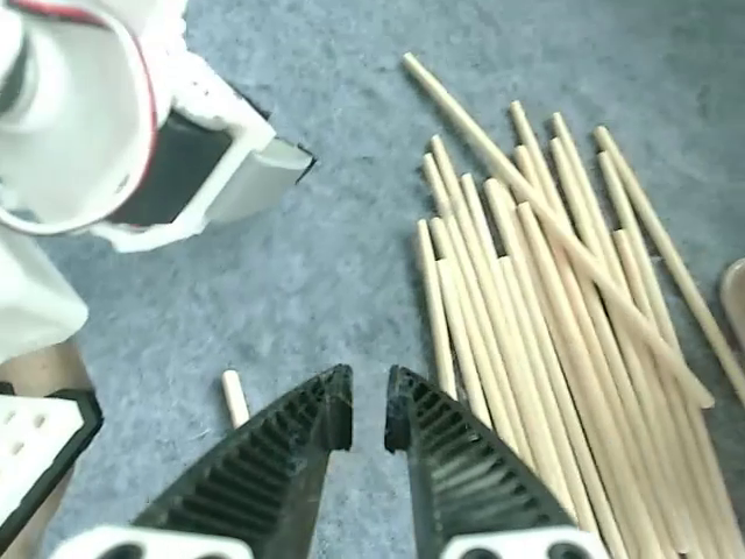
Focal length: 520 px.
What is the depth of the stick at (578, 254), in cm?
21.9
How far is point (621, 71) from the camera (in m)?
0.26
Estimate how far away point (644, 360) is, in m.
0.21
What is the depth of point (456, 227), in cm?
21.9
